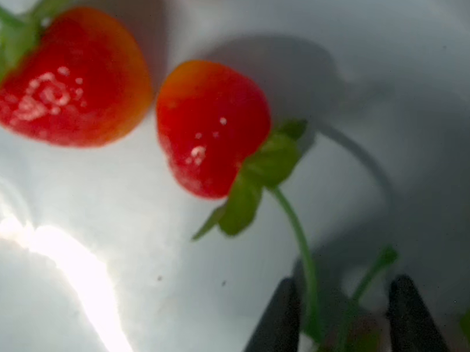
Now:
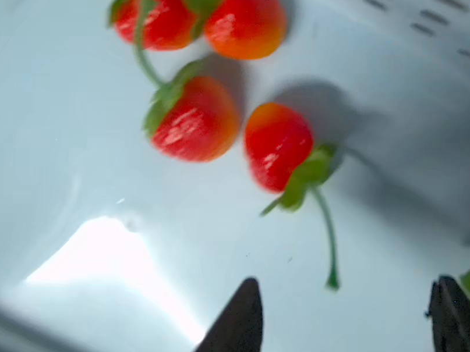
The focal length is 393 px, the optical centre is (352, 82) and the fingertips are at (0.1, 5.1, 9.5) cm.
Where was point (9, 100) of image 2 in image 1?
out of view
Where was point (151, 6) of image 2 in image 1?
out of view
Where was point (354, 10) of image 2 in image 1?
out of view
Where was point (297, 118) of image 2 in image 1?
[248, 87]
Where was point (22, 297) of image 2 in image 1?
out of view
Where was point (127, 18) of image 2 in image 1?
out of view
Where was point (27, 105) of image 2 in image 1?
out of view
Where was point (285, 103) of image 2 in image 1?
[229, 62]
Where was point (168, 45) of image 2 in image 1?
out of view
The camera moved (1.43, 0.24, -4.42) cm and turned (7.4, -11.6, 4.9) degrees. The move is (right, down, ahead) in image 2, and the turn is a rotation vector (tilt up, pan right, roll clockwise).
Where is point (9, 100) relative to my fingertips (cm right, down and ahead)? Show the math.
Match in image 1: out of view, so can't triangulate
Depth ≈ 13.6 cm
Right of the camera = (x - centre x) · depth / focal length = (9 - 352) · 13.6 / 393 = -11.9 cm
Down from the camera = (y - centre y) · depth / focal length = (100 - 82) · 13.6 / 393 = 0.6 cm
From the fingertips = (right, down, depth) - fingertips = (-11.9, 0.6, 13.6) - (0.1, 5.1, 9.5) = (-12.0, -4.5, 4.1) cm
Is that point where the fingertips would close? no
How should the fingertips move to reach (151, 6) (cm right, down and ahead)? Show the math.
Match in image 1: out of view, so can't triangulate
Depth ≈ 11.7 cm
Right of the camera ≈ -6.0 cm
Down from the camera ≈ -2.1 cm
From the fingertips = (right, down, depth) - fingertips = (-6.0, -2.1, 11.7) - (0.1, 5.1, 9.5) = (-6.1, -7.2, 2.2) cm
Is that point where the fingertips would close? no
